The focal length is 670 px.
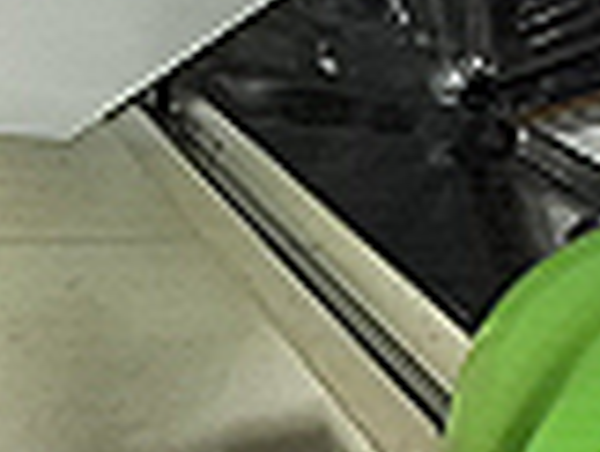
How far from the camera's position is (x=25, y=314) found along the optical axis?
2.579 ft

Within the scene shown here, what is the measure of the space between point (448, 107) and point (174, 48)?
1.838ft

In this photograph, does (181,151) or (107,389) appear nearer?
(181,151)

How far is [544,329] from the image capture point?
144 mm

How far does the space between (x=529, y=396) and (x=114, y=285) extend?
2.521ft

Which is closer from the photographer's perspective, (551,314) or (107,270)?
(551,314)

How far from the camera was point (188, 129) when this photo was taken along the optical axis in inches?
24.18

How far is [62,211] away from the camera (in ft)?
2.731

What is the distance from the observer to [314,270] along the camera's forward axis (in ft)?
1.476

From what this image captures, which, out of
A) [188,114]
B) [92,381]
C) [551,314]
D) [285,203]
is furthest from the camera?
[92,381]

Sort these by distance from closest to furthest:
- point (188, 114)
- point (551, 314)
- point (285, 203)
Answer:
1. point (551, 314)
2. point (285, 203)
3. point (188, 114)

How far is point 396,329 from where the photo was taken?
0.397 meters

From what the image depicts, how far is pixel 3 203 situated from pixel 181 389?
31.7cm

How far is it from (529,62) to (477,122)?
113 mm

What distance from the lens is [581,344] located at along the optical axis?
0.139 m

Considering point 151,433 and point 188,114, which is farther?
point 151,433

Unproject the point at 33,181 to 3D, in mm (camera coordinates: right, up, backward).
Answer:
(-320, 54, -817)

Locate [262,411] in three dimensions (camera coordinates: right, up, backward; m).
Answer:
(-0.051, -0.259, -0.949)

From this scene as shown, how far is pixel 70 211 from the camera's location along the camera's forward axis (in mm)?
839

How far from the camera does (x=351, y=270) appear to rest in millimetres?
430

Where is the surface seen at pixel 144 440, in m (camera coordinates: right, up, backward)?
(-0.190, -0.263, -0.837)

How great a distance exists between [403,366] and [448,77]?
28.81 inches

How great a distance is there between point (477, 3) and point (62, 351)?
0.774m
